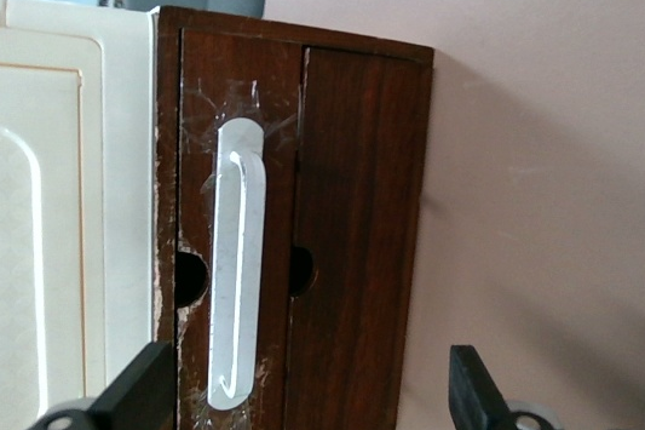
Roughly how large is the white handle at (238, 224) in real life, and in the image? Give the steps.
Physical span ≈ 21.0 cm
Opposite edges: (230, 409), (243, 118)
Span in pixels = √((243 - 230)² + (409 - 118)²) = 291 px
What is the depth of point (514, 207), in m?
0.309
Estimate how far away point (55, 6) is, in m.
0.260
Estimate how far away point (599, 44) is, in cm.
25.5
